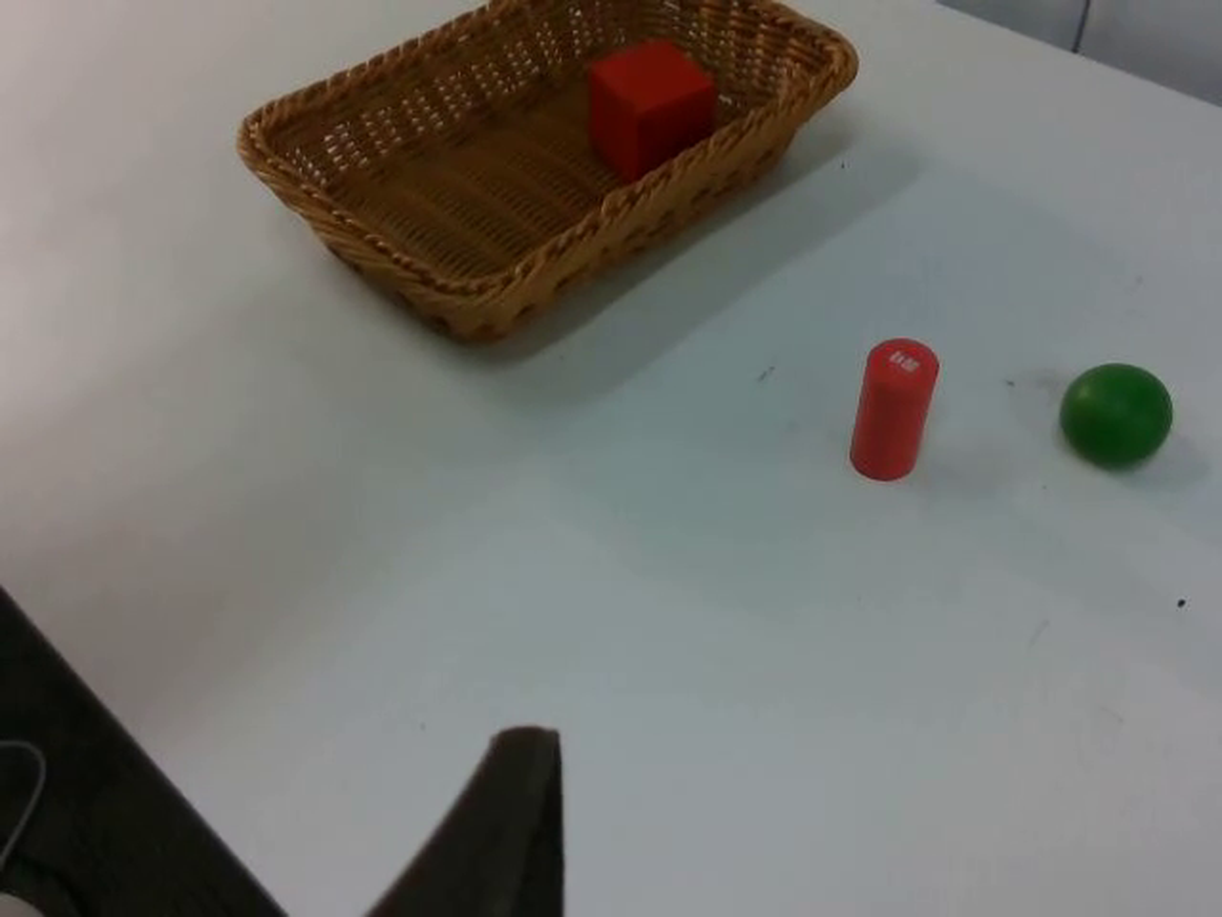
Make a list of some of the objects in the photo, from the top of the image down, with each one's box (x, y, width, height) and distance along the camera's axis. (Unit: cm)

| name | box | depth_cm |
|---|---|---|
| brown wicker basket | [239, 0, 618, 338] | 64.0 |
| red cube | [590, 40, 126, 141] | 58.4 |
| red cylinder | [850, 338, 89, 143] | 46.5 |
| green ball | [1060, 363, 112, 105] | 48.1 |

